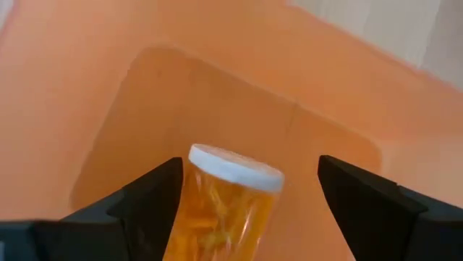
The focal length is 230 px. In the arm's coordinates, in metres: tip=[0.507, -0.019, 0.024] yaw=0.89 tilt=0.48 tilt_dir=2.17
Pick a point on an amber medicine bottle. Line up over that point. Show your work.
Amber medicine bottle: at (226, 203)
Going straight down, the gripper lands at: (254, 170)
Gap right in the image: about -0.012 m
Gap up in the image: about -0.015 m
Image right, in the arm's axes = (cos(yaw), sin(yaw)) = (cos(0.89), sin(0.89)) = (0.629, 0.777)
Image up, in the arm's axes = (-sin(yaw), cos(yaw)) = (-0.777, 0.629)
Move = gap right * image right + gap up * image up = -0.012 * (0.629, 0.777) + (-0.015) * (-0.777, 0.629) = (0.004, -0.019) m
New position = tip + move = (0.507, -0.019) + (0.004, -0.019) = (0.511, -0.038) m
Length of the move = sqrt(0.004^2 + (-0.019)^2) = 0.019 m
Lined up before the move (within 0.02 m)? 0.019 < 0.02, so yes
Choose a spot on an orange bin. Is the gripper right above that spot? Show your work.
Orange bin: at (239, 109)
Going straight down, the gripper lands at: (254, 170)
Gap right in the image: about -0.003 m
Gap up in the image: about 0.034 m
Image right, in the arm's axes = (cos(yaw), sin(yaw)) = (cos(0.89), sin(0.89)) = (0.629, 0.777)
Image up, in the arm's axes = (-sin(yaw), cos(yaw)) = (-0.777, 0.629)
Move = gap right * image right + gap up * image up = -0.003 * (0.629, 0.777) + 0.034 * (-0.777, 0.629) = (-0.028, 0.019) m
New position = tip + move = (0.507, -0.019) + (-0.028, 0.019) = (0.479, 0.000) m
Length of the move = sqrt((-0.028)^2 + 0.019^2) = 0.034 m
Lined up (within 0.02 m)? 0.034 >= 0.02, so no
